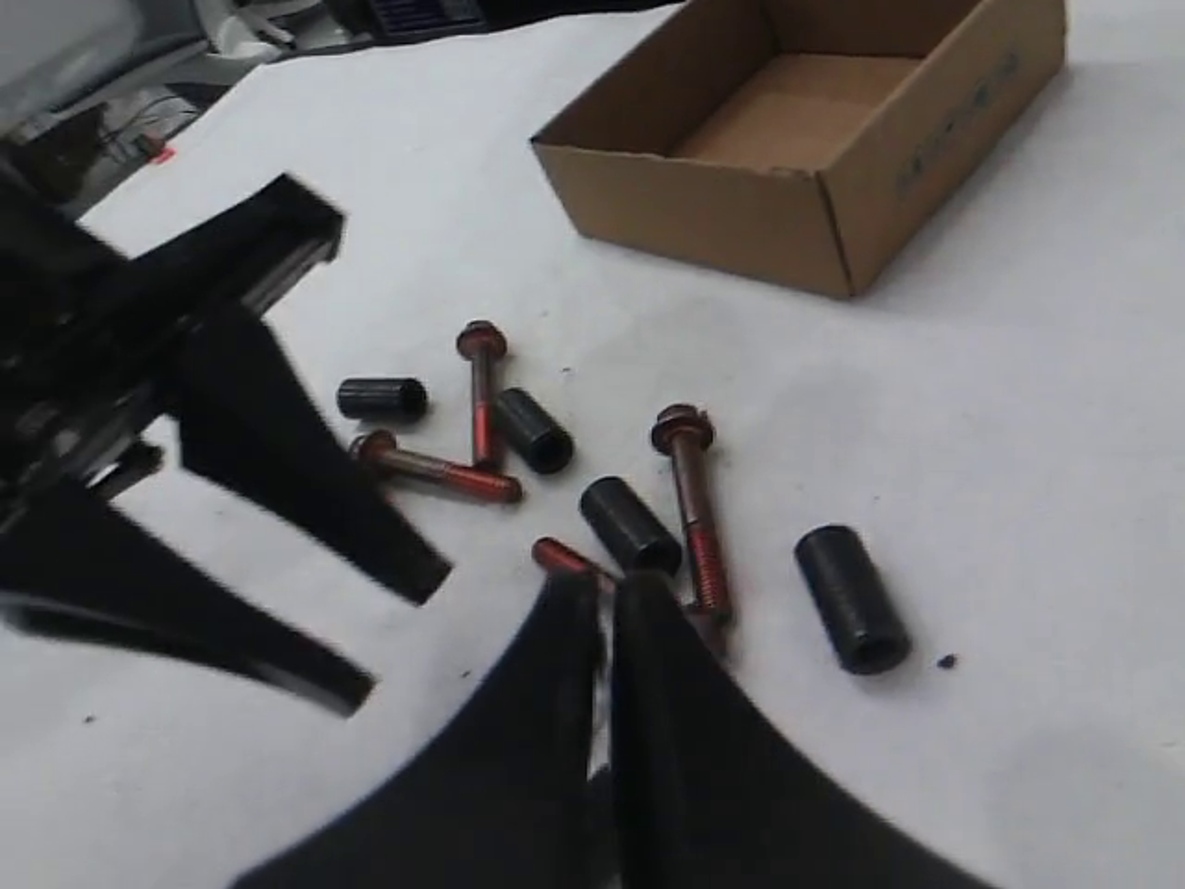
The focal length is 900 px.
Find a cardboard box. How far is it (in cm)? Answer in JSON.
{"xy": [815, 186], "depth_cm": 29.4}
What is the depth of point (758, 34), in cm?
46.1
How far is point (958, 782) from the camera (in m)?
0.21
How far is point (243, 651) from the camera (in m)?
0.17
